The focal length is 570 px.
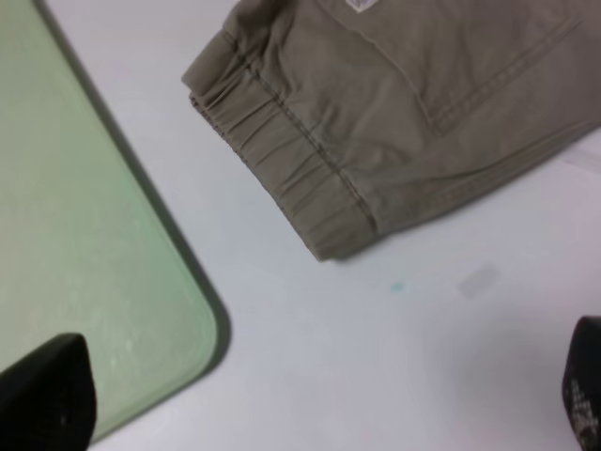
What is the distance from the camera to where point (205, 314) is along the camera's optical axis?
38.0 centimetres

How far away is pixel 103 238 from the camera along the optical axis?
39.6cm

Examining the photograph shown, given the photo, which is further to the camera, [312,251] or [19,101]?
[19,101]

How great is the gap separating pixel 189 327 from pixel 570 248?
25.5cm

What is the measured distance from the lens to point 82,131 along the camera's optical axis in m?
0.410

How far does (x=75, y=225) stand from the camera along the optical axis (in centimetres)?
39.9

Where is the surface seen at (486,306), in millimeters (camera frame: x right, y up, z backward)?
(121, -55, -372)

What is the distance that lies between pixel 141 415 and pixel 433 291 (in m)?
0.208

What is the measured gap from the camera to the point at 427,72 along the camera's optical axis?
0.363m

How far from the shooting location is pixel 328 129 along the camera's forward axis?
0.362 meters

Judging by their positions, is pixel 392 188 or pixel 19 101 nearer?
pixel 392 188

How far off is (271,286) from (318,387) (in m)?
0.072

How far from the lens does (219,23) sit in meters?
0.418

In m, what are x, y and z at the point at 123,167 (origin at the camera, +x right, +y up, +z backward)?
(-0.123, 0.038, -0.401)

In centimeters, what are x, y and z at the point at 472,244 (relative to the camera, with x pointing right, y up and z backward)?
(11.5, -1.5, -37.9)

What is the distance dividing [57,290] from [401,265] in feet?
0.766

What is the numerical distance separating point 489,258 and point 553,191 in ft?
0.204

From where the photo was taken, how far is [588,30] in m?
0.373

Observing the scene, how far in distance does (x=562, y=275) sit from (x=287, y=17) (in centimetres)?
24.8

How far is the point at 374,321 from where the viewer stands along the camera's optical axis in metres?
0.376
